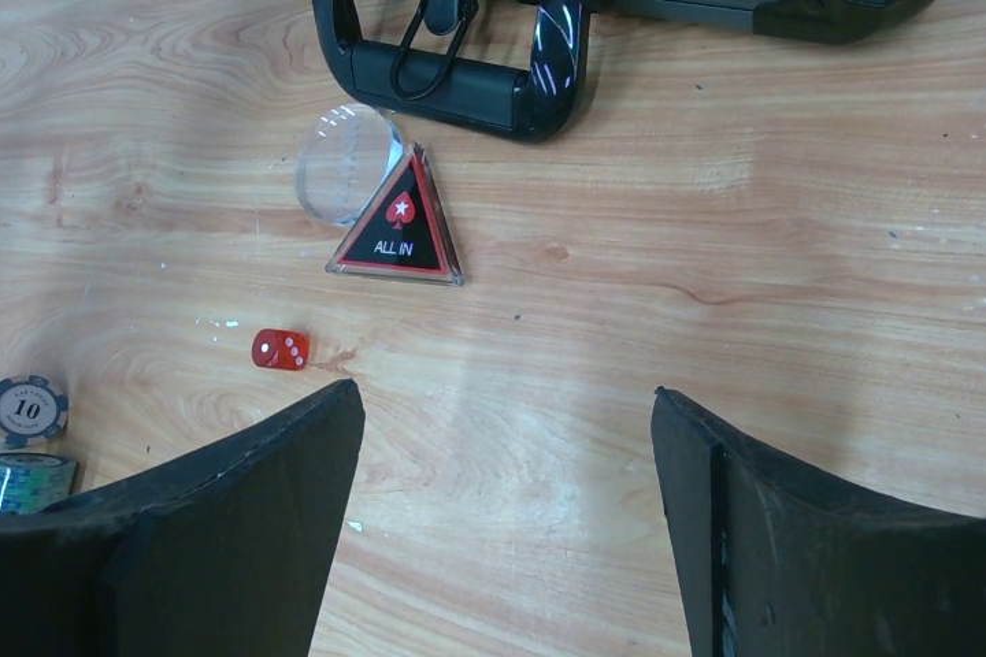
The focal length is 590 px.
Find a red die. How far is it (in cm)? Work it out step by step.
Pixel: (280, 349)
Opposite edges: (252, 346), (309, 353)
Size in the image = √((309 − 252)² + (353 − 346)²) = 57 px
True size ≈ 2.4 cm
Distance = focal length × true size ÷ size in the image = 590 × 2.4 ÷ 57 = 24.8 cm
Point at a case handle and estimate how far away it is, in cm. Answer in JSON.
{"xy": [445, 81], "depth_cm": 23.5}
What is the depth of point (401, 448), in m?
0.242
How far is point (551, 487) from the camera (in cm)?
21.3
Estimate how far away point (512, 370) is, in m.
0.227
